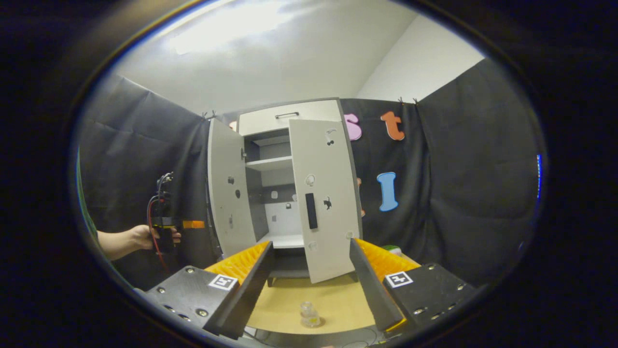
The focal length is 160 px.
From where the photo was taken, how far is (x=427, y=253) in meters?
0.92

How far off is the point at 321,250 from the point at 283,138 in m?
0.70

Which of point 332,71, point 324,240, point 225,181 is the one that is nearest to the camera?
point 225,181

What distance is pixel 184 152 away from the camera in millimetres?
730

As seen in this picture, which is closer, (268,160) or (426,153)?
(268,160)

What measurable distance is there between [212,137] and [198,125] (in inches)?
27.87

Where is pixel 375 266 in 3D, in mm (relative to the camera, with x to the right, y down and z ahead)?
(51, 77, 93)

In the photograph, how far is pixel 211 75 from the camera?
1.41m

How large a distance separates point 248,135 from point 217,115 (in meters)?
0.68

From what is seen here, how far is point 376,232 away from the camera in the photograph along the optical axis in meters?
1.01

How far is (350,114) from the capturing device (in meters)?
1.05

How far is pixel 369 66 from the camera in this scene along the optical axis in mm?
1721

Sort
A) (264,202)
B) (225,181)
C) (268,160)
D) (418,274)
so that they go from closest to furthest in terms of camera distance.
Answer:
(418,274) → (225,181) → (268,160) → (264,202)

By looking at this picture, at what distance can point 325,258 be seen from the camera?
1.930 ft

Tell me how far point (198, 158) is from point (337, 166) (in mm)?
903

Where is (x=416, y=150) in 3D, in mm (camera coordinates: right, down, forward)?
(871, -251, 1026)

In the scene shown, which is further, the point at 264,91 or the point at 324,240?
the point at 264,91

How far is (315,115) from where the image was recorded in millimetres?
696

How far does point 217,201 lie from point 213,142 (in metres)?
0.22

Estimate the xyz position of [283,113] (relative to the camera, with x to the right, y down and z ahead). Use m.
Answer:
(-0.130, -0.361, 0.696)

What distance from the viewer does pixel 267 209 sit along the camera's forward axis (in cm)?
93.2

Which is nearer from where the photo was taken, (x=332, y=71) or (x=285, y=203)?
(x=285, y=203)

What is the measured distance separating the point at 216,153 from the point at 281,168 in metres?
0.51
